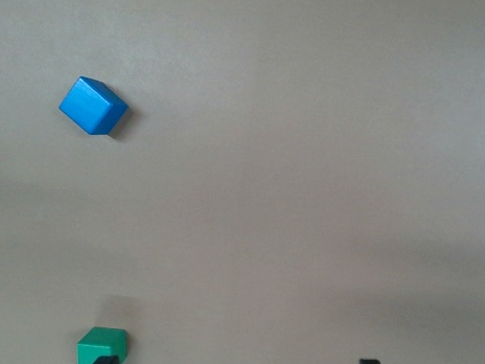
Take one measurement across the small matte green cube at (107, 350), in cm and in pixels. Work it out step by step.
Physical size ≈ 6.5 cm
Endpoints: (77, 350), (125, 350)
Apparent size = 125 − 77 = 48 px
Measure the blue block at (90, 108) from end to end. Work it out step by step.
Physical size ≈ 5.6 cm
Endpoints: (78, 123), (108, 88)
Apparent size = √((108 − 78)² + (123 − 88)²) = 46 px
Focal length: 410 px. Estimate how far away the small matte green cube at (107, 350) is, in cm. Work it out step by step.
Depth = focal length × physical size / apparent size = 410 × 6.5 / 48 = 55.5 cm
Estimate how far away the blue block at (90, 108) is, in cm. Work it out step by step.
Depth = focal length × physical size / apparent size = 410 × 5.6 / 46 = 49.9 cm
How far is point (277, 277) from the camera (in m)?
0.567
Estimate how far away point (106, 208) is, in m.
0.557
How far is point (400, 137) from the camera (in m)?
0.519
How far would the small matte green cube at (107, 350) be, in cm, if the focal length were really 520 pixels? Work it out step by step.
Depth = focal length × physical size / apparent size = 520 × 6.5 / 48 = 70.4 cm
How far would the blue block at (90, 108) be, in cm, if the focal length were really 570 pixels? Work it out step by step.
Depth = focal length × physical size / apparent size = 570 × 5.6 / 46 = 69.4 cm
